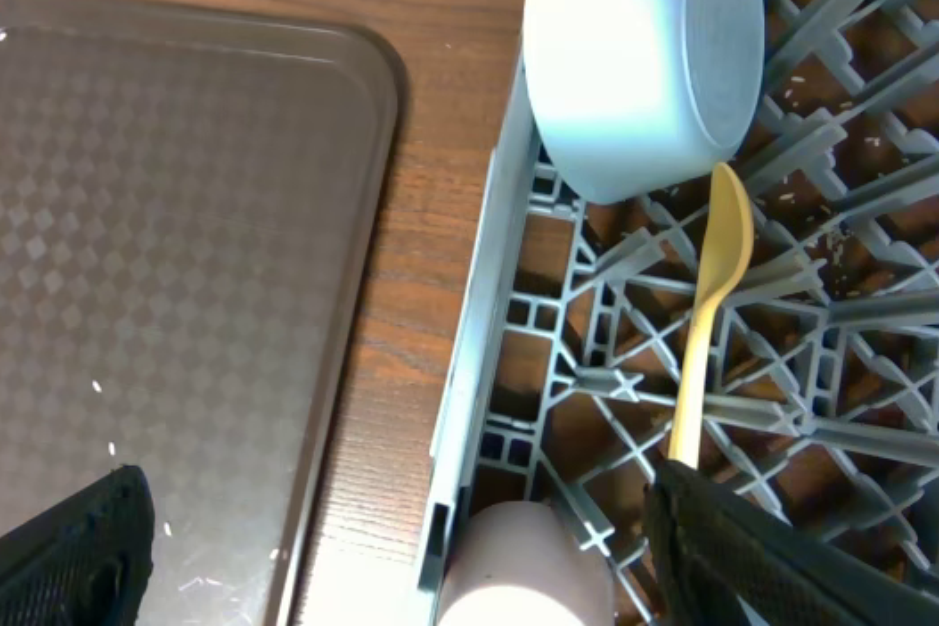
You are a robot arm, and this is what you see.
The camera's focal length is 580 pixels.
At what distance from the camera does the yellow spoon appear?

21.7 centimeters

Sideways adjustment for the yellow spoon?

12.7 centimeters to the right

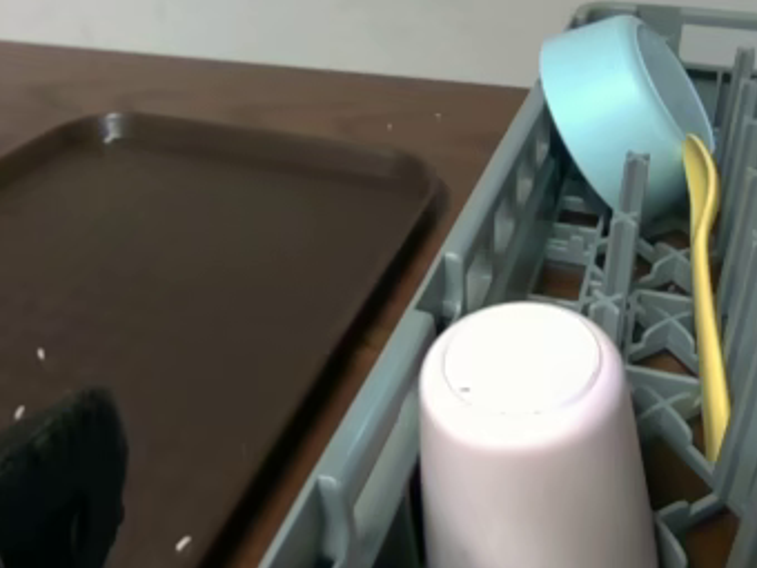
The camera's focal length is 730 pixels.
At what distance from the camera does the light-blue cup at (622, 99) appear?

35.3 centimeters

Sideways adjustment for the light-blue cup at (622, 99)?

7.5 centimeters to the right

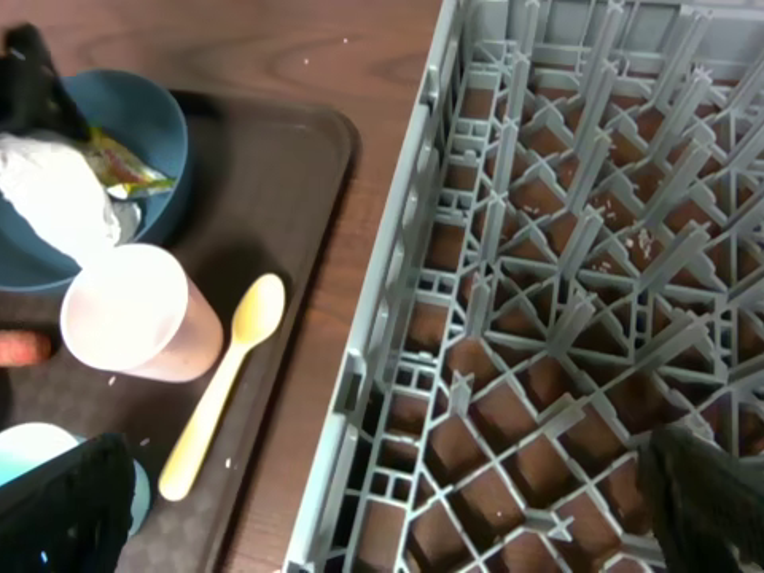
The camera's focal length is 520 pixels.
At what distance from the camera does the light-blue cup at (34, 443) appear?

27.3 centimeters

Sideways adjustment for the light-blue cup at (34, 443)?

18.4 centimeters to the left

